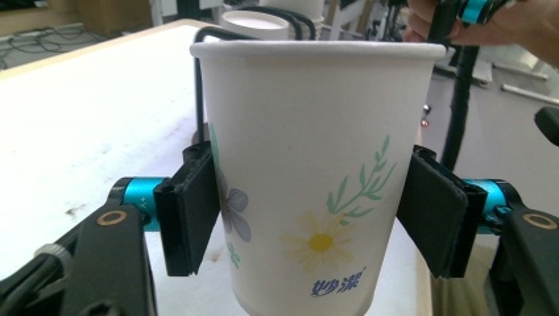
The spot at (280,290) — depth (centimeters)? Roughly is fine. Roughly 8 cm
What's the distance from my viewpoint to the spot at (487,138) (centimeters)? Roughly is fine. Roughly 168 cm
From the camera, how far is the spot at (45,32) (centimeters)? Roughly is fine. Roughly 213 cm
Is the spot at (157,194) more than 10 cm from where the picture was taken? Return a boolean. False
